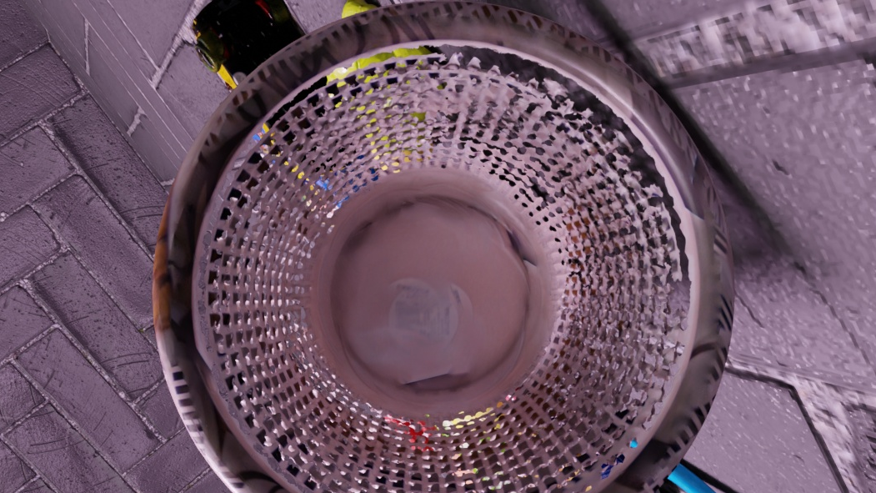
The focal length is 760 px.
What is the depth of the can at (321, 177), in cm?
65.4
